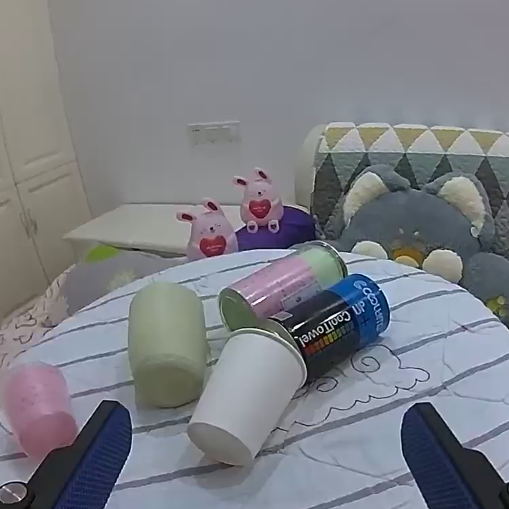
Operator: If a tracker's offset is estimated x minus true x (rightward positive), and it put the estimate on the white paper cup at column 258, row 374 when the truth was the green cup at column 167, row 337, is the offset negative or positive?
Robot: positive
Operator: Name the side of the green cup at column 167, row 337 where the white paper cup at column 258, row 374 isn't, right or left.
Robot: left
